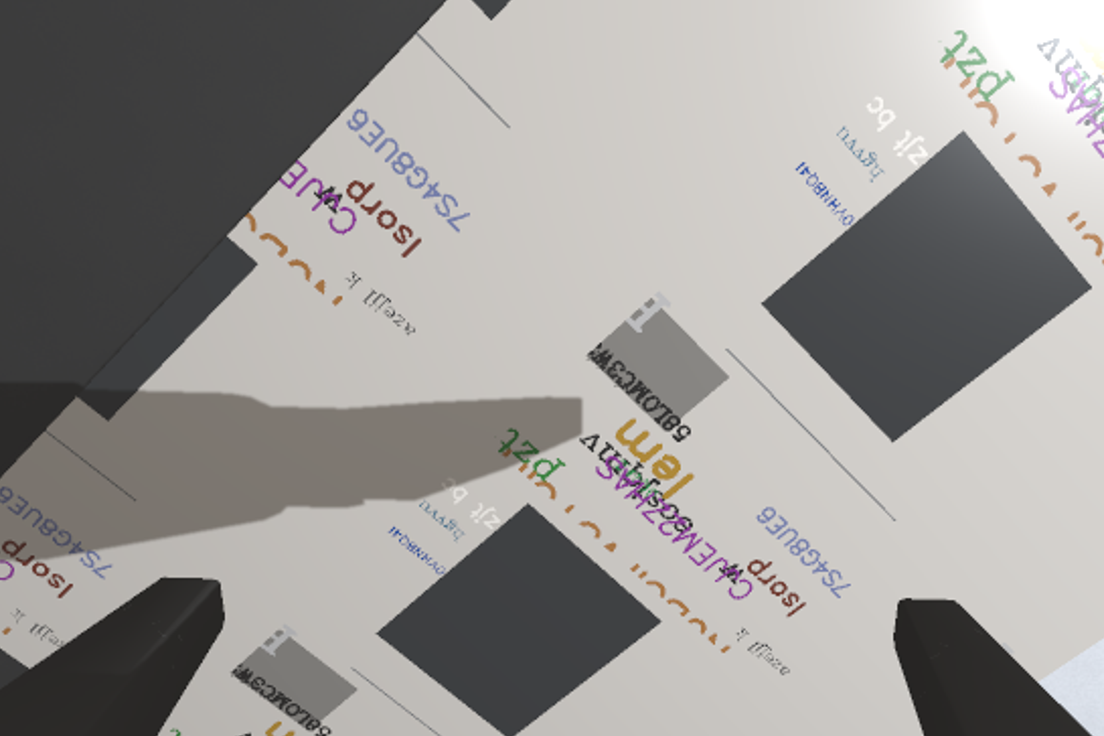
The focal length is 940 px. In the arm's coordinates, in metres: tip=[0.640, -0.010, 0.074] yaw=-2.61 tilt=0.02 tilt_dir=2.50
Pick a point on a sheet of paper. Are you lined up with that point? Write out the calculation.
Sheet of paper: pixel (712, 345)
Spot straight below the gripper: (592, 364)
Offset right in the picture: about 0.026 m
Offset up in the picture: about 0.005 m
Picture right, in the arm's axes = (cos(yaw), sin(yaw)) = (cos(-2.61), sin(-2.61)) = (-0.862, -0.507)
Picture up, in the arm's axes = (-sin(yaw), cos(yaw)) = (0.507, -0.862)
Move = offset right * picture right + offset up * picture up = 0.026 * (-0.862, -0.507) + 0.005 * (0.507, -0.862) = (-0.020, -0.017) m
New position = tip + move = (0.640, -0.010) + (-0.020, -0.017) = (0.620, -0.027) m
Distance to move = sqrt((-0.020)^2 + (-0.017)^2) = 0.026 m
Lined up (within 0.02 m)? 0.026 >= 0.02, so no
